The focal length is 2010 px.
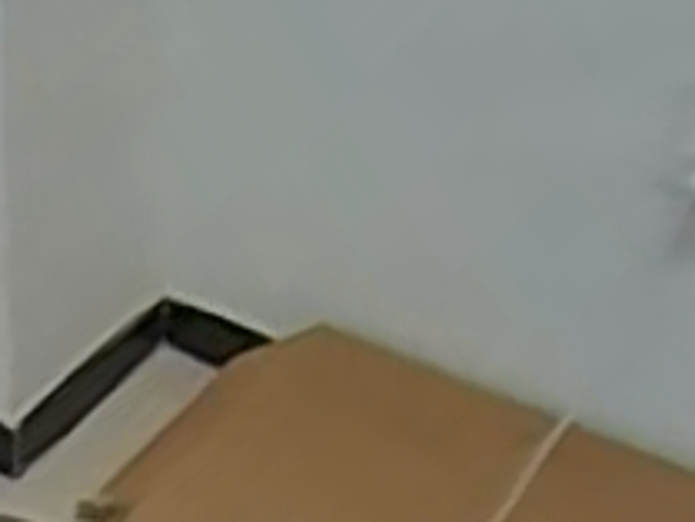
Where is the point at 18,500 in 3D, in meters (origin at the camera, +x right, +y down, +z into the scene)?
(-0.242, 0.176, 1.463)

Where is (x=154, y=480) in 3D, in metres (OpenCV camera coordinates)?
(-0.136, 0.155, 1.409)

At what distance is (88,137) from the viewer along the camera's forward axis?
171.1 centimetres

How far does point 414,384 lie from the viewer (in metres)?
1.372

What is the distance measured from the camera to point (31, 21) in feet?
5.354

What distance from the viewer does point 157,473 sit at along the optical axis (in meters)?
1.413

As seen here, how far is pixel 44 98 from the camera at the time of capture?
5.492 feet

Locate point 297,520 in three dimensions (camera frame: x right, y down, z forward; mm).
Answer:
(-33, 174, 1340)

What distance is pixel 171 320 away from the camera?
1667mm

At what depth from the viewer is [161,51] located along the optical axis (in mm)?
1703

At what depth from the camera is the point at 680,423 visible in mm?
1387

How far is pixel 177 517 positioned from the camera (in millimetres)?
1372
